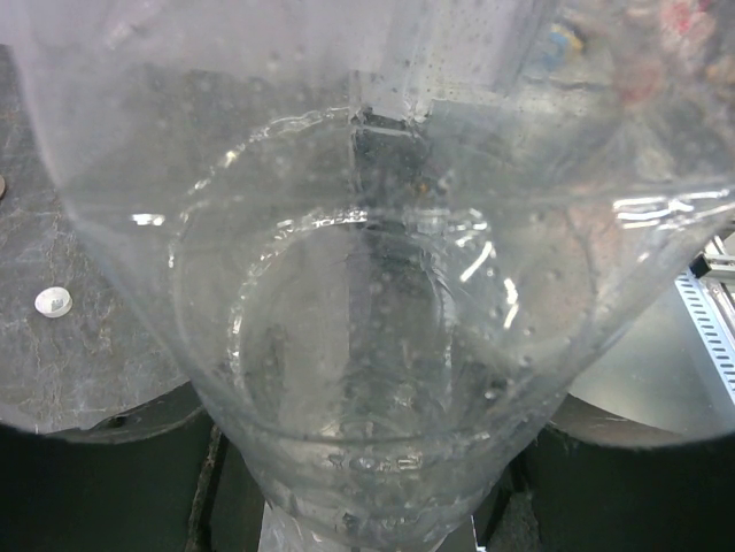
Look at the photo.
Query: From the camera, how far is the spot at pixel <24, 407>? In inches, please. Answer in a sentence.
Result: Along the camera's viewing axis, the spot at pixel <24, 407> is 16.0 inches out.
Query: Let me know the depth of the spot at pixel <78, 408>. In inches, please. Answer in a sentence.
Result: Relative to the camera, the spot at pixel <78, 408> sits at a depth of 16.3 inches.
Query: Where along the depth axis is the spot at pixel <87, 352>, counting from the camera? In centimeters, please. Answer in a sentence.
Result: The spot at pixel <87, 352> has a depth from the camera of 44.5 centimeters.
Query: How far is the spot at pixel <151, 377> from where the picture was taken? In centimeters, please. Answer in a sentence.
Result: The camera sees the spot at pixel <151, 377> at a depth of 44.3 centimeters.
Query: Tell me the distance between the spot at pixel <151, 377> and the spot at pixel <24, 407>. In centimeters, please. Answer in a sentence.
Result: The actual distance between the spot at pixel <151, 377> and the spot at pixel <24, 407> is close to 10.7 centimeters.
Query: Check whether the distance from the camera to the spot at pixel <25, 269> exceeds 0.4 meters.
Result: Yes
